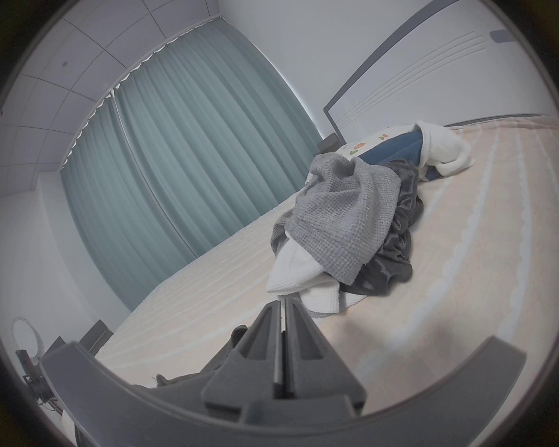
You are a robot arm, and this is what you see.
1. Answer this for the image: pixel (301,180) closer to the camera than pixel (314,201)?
No
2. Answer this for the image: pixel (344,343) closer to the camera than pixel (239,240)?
Yes
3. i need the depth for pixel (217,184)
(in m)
1.30m
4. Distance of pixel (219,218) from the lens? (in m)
1.35m
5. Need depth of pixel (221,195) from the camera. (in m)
1.32m
